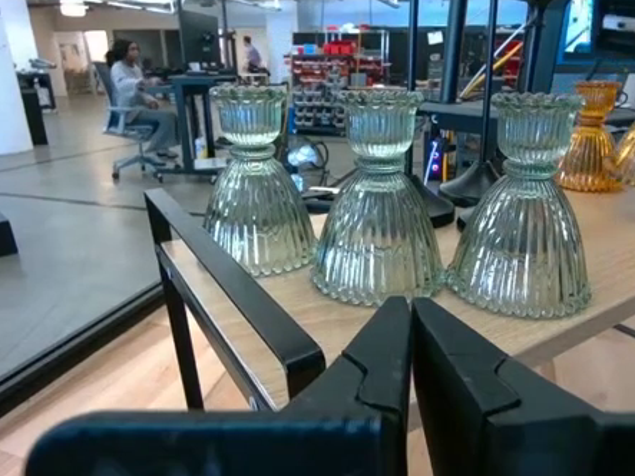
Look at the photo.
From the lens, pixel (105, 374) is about thirty-nine centimetres away.
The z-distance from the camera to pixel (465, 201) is thirty-two centimetres.
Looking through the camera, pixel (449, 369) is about seven centimetres away.
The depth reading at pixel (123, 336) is forty-four centimetres.
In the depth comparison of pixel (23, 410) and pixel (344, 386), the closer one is pixel (344, 386).
